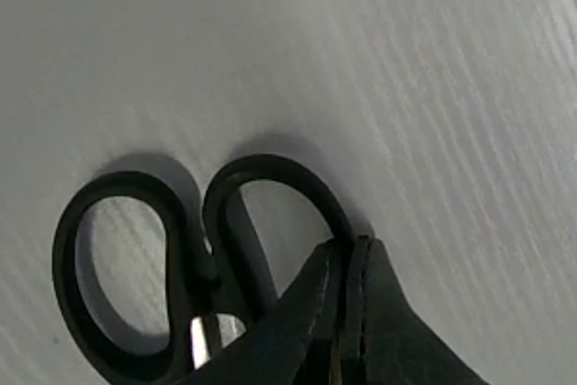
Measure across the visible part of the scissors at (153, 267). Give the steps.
Real span ~ 5.5 cm
Edges: (70, 330), (293, 162)
Span in the image = sqrt((293 - 70)**2 + (330 - 162)**2) = 279 px
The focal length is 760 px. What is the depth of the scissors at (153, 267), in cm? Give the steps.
Distance = focal length * real span / span in the image = 760 * 5.5 / 279 = 15.0 cm
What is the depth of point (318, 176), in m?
0.14
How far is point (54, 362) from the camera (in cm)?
15.2
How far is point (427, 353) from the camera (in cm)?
9.0
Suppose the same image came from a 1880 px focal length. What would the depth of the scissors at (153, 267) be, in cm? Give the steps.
Distance = focal length * real span / span in the image = 1880 * 5.5 / 279 = 37.1 cm
